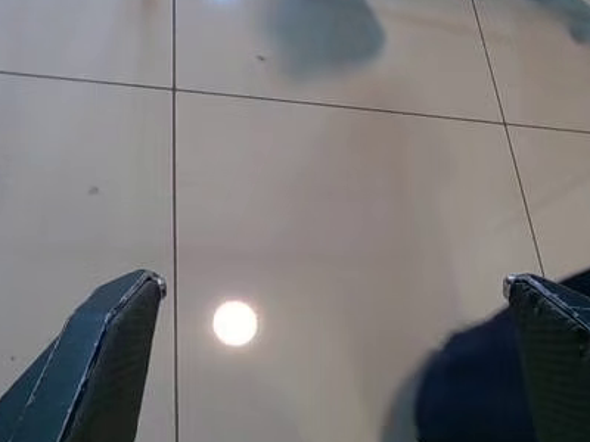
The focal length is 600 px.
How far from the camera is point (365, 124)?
914 mm

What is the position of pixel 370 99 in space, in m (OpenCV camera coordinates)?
(0.119, -0.193, 0.933)

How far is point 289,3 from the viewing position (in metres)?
0.976

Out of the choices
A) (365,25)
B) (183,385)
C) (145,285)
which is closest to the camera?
(145,285)

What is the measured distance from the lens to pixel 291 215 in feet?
2.716

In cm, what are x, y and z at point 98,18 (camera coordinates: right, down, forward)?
(-28.7, -29.7, 86.2)

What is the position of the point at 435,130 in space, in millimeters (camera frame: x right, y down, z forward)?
(223, -145, 940)

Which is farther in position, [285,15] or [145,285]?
[285,15]

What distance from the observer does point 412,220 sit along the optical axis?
0.866 metres

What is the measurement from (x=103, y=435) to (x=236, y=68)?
0.860m

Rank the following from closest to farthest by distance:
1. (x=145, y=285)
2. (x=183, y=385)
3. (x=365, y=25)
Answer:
(x=145, y=285) → (x=183, y=385) → (x=365, y=25)

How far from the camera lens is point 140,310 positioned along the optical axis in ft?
0.329

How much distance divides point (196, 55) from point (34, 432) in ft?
2.865

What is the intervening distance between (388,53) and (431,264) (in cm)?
36.9

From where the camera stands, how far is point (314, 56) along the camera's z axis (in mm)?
941

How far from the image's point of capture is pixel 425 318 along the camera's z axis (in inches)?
32.26

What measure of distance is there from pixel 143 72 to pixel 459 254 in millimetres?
523

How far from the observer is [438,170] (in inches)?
35.84

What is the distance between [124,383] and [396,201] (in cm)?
80.1

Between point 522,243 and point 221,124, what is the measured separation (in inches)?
19.03

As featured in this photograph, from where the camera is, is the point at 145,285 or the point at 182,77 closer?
the point at 145,285

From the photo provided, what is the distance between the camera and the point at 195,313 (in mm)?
750

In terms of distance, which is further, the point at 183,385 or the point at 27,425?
the point at 183,385
